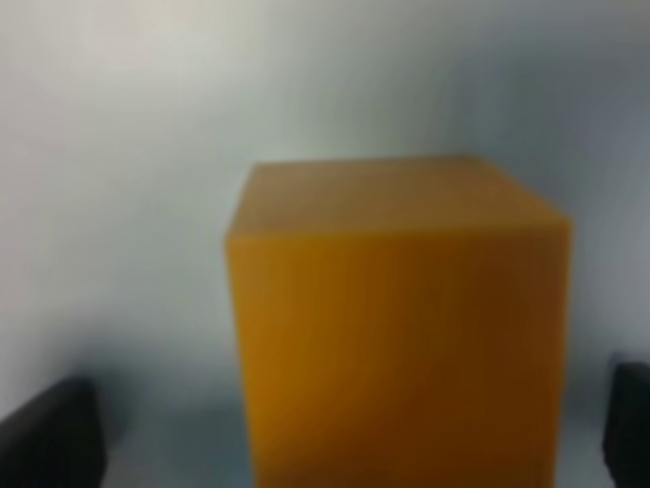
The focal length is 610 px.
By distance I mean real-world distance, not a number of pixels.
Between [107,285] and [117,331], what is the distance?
0.037 feet

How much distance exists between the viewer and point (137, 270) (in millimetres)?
132

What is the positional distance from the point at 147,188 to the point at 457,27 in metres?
0.069

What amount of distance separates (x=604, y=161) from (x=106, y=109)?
103 millimetres

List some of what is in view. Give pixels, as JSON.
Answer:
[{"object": "small matte orange cube", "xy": [396, 324]}]

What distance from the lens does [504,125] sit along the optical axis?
127 mm

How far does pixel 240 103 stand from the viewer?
0.399ft

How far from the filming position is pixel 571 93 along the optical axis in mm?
125

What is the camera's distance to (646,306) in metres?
0.143

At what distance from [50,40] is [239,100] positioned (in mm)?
36

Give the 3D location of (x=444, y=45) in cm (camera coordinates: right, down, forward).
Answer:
(2.4, -4.0, 12.0)

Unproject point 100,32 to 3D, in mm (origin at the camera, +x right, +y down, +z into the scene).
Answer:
(-42, -40, 115)

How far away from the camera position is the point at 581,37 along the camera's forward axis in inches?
4.79

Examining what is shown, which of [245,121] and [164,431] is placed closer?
[245,121]

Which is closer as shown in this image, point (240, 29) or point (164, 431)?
point (240, 29)

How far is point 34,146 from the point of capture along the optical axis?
122 millimetres

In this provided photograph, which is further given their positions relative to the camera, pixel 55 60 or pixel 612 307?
pixel 612 307

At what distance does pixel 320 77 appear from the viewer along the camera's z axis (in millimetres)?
121
